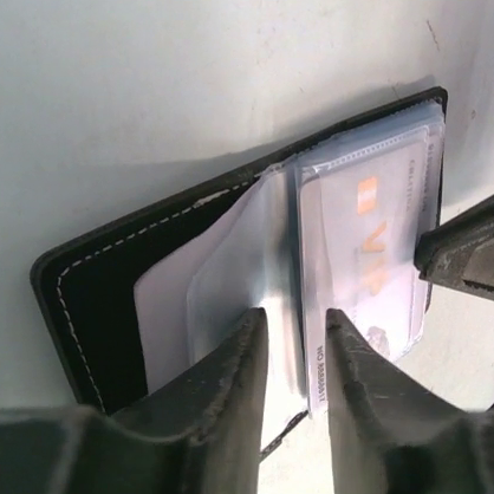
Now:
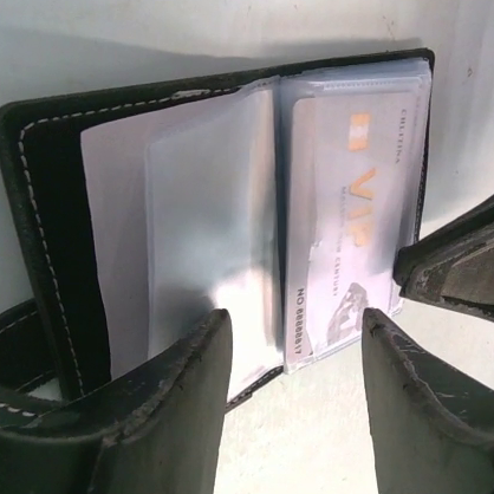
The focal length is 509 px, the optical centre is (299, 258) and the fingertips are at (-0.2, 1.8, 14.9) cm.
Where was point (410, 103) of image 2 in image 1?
[419, 152]
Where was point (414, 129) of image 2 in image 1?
[424, 175]
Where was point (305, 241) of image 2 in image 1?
[321, 305]
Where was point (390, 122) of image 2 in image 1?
[398, 177]
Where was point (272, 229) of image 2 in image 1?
[289, 295]
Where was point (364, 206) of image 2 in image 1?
[377, 259]
